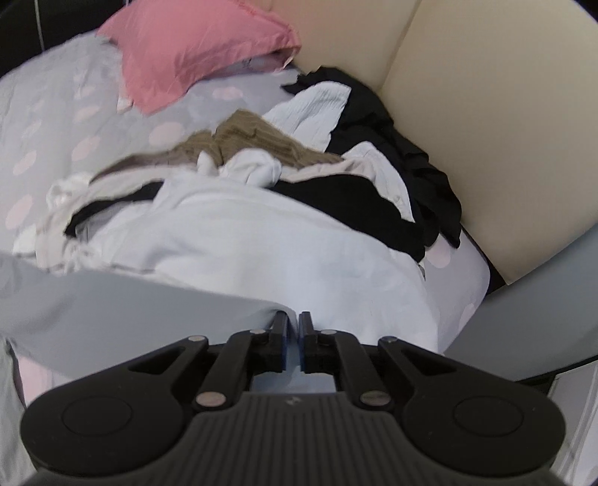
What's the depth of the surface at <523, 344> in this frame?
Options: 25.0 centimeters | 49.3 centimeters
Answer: 49.3 centimeters
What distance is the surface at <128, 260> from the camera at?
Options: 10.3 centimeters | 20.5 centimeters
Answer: 20.5 centimeters
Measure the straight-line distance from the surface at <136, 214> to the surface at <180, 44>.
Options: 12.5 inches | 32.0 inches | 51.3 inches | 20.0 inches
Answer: 20.0 inches
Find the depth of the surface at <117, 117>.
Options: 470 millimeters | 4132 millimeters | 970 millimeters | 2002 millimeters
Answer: 470 millimeters
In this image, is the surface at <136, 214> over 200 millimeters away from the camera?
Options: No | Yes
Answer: Yes
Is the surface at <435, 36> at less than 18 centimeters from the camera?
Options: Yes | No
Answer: No
